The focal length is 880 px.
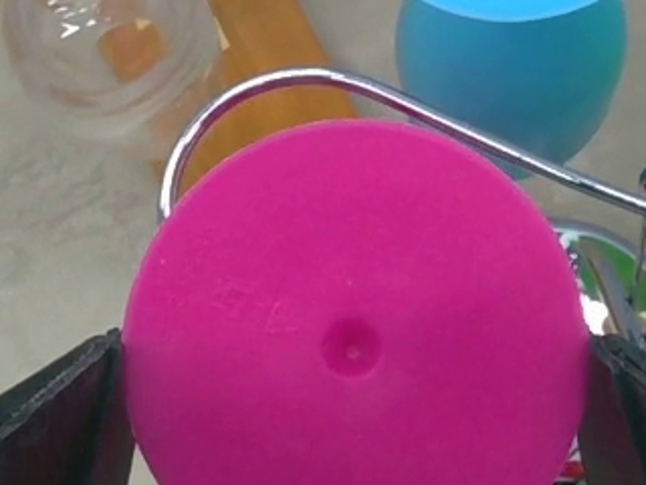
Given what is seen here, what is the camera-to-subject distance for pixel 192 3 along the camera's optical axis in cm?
30.1

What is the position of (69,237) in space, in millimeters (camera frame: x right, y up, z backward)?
(-150, 4, -529)

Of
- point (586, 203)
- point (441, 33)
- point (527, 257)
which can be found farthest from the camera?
point (586, 203)

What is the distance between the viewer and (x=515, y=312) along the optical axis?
13.8 centimetres

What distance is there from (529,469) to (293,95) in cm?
39.1

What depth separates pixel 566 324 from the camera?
13.8cm

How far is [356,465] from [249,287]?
32 millimetres

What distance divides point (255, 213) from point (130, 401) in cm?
3.5

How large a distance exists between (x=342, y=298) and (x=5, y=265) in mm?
435

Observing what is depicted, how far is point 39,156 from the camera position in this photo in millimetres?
541

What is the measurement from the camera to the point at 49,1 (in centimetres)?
26.7

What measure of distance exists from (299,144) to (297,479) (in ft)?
0.171

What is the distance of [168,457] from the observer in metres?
0.140

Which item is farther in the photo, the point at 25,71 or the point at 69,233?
the point at 69,233

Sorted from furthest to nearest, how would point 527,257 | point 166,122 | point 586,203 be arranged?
point 586,203
point 166,122
point 527,257

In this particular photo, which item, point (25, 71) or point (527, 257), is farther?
point (25, 71)

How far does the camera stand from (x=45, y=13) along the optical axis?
0.882 feet

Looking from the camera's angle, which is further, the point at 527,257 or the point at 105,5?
the point at 105,5

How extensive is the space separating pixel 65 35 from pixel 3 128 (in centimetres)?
29.9

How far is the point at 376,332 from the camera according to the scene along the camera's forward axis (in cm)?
13.9

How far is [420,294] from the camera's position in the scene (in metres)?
0.138

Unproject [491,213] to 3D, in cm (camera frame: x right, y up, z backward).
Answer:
(2.7, 0.5, -13.7)

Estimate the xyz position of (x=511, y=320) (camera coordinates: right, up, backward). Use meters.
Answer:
(0.030, -0.012, -0.138)
